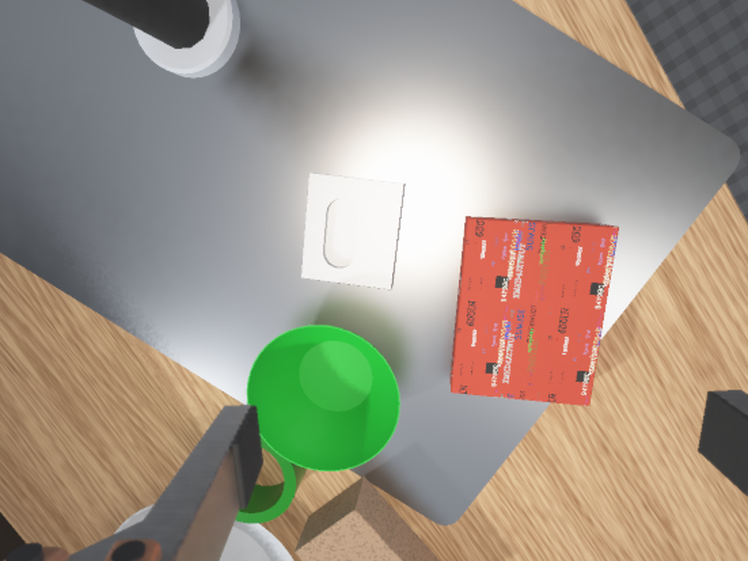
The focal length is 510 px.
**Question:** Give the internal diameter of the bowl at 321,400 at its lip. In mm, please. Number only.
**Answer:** 133

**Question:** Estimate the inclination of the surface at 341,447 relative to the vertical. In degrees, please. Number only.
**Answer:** 26

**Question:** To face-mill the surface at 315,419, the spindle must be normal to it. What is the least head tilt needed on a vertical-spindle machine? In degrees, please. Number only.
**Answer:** 57

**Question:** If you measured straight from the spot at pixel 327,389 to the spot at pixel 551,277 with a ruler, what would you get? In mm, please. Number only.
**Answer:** 233

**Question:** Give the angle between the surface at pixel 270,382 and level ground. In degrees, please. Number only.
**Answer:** 62

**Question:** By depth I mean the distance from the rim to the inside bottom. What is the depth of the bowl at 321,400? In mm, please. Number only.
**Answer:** 59

